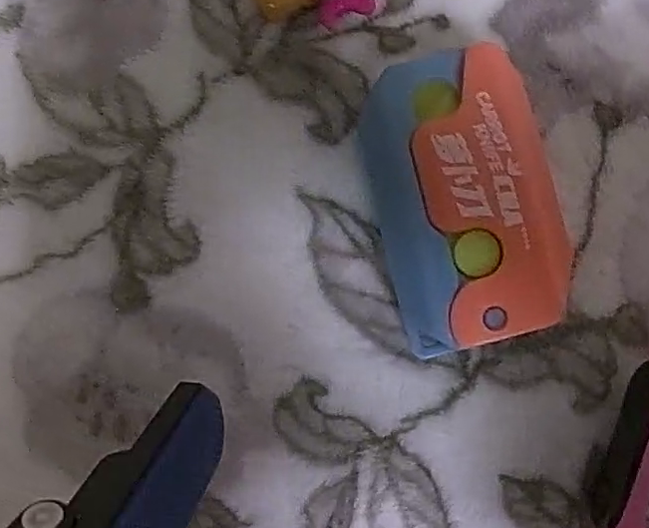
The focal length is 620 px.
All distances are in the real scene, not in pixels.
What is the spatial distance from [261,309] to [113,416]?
0.051 m

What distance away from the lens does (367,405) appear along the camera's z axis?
0.148m

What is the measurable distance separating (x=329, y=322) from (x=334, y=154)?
4.3cm

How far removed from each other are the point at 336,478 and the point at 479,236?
0.227 ft

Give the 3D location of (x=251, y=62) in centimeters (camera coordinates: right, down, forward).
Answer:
(-2.1, -5.4, 16.2)

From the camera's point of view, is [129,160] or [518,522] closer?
[518,522]

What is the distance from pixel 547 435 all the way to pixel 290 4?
0.126 metres

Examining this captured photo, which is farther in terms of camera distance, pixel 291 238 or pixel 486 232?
pixel 291 238

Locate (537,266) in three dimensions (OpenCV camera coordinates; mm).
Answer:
(46, 1, 126)

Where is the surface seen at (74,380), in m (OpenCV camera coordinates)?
(-0.070, 0.032, 0.157)

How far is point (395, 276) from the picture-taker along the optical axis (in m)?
0.139

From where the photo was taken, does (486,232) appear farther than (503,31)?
No

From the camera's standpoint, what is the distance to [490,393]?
0.474 feet

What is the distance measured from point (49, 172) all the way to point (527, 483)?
0.155 metres

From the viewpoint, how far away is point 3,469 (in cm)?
15.7

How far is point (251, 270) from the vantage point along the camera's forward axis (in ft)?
0.509

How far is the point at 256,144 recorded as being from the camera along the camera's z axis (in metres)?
0.159

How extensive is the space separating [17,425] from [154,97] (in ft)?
0.332

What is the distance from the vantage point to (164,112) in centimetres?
16.3

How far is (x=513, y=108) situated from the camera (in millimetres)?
132

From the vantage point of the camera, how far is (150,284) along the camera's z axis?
158mm
